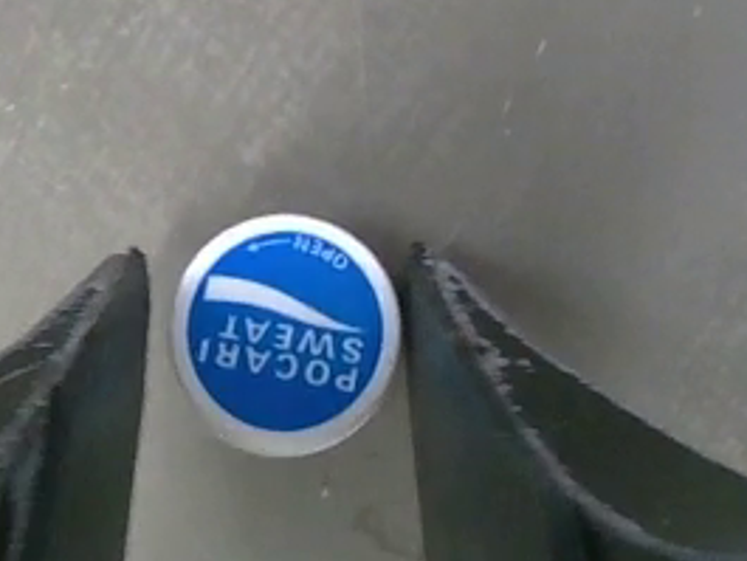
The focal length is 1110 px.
- how wide would u say the blue cap is
A rough figure will do.
- 1in
